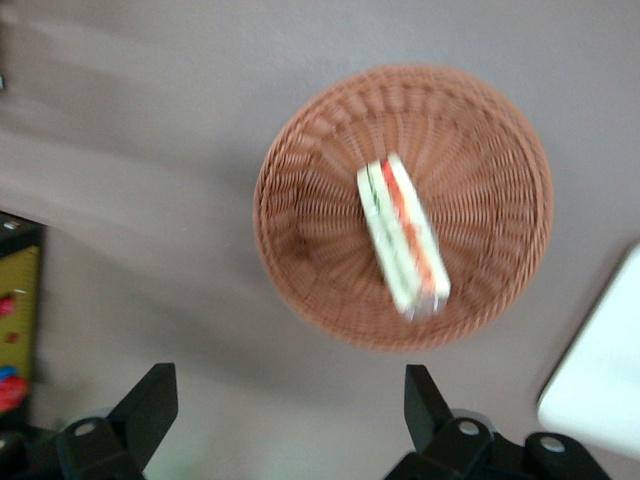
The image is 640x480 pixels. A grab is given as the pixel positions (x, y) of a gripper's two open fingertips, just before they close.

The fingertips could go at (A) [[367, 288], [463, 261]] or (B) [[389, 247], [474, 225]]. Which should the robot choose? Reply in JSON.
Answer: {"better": "A", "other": "finger_hits_object"}

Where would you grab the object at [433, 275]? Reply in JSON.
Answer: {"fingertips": [[368, 269], [452, 246]]}

